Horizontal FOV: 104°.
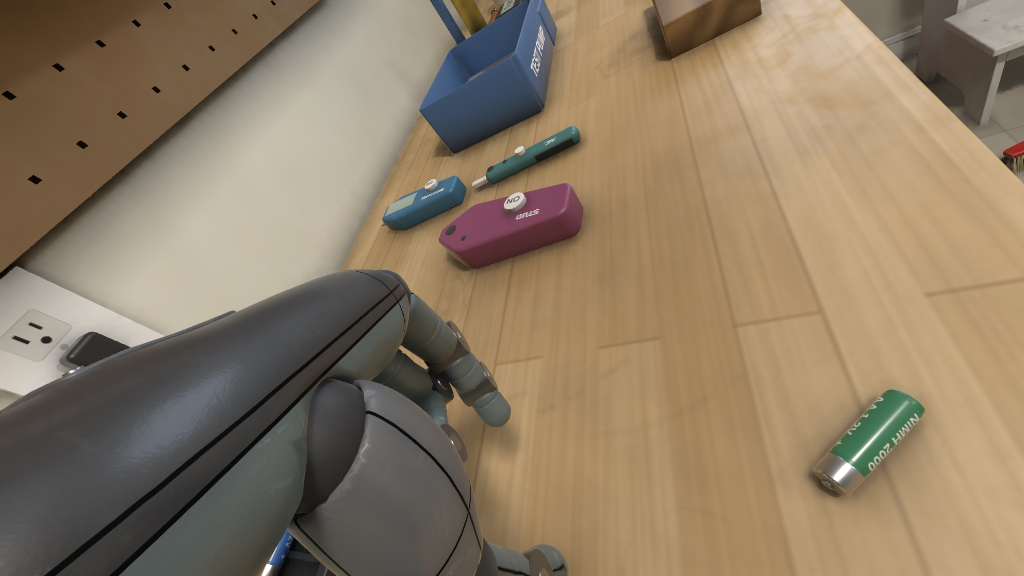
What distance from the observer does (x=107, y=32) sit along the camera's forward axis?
1.301 feet

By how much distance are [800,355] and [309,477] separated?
0.23 metres

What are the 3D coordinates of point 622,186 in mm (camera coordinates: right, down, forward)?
(99, -91, 364)

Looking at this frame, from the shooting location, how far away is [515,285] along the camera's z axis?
14.21 inches

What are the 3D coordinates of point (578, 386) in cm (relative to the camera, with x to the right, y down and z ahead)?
(4.4, 6.5, 26.7)

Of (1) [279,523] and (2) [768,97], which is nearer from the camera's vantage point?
(1) [279,523]

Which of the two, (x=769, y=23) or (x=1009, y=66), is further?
(x=1009, y=66)

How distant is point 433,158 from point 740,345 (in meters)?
0.55

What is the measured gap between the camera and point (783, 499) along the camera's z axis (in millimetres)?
180

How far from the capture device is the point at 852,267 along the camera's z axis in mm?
222

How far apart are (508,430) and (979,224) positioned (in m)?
0.28

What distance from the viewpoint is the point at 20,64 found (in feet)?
1.11

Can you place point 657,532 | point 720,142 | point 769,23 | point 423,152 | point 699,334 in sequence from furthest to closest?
point 423,152, point 769,23, point 720,142, point 699,334, point 657,532

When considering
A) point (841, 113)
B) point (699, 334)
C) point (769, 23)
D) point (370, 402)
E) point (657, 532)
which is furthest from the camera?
point (769, 23)

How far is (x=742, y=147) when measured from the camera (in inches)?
12.44

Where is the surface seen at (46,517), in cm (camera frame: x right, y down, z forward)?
(-5.0, 2.5, 4.3)

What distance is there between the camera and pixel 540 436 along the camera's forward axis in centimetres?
26.1

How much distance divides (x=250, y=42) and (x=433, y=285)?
16.54 inches

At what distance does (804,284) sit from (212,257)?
54.2 centimetres

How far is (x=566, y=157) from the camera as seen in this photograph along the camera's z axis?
44.2 cm

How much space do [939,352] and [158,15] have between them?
0.71m

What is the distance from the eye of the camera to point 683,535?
0.627 feet

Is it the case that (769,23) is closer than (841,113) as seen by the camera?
No
